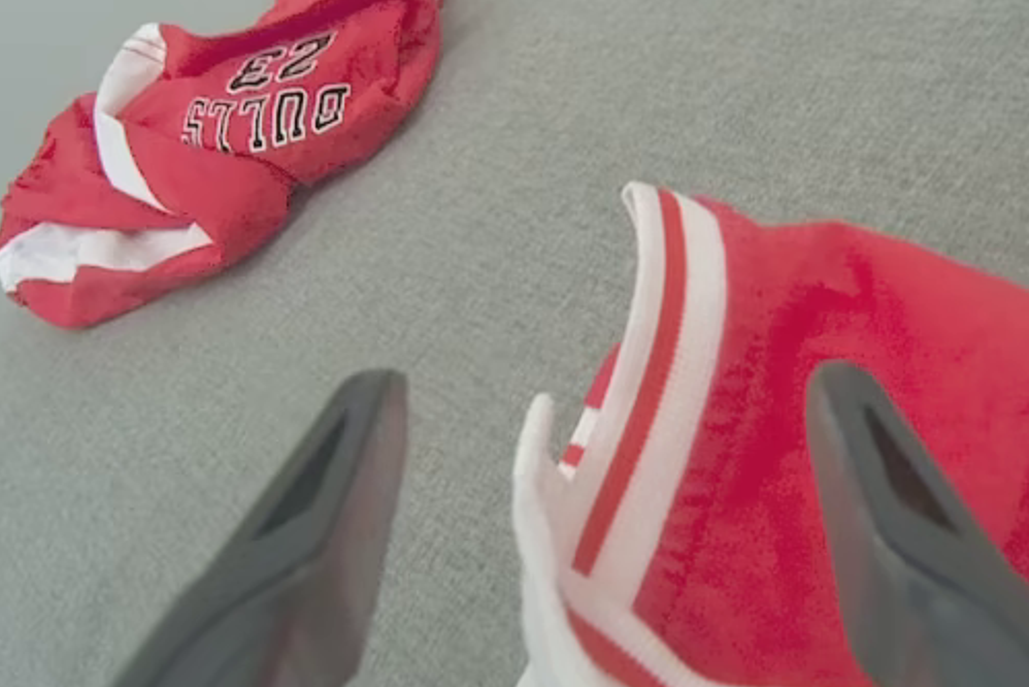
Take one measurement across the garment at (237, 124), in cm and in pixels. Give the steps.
Real size: about 19.2 cm
Opposite edges: (0, 228), (438, 37)
Size in pixels = sqrt((438 - 0)^2 + (228 - 37)^2) = 478 px
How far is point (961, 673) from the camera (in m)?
0.074
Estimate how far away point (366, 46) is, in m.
0.353
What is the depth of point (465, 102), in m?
0.341
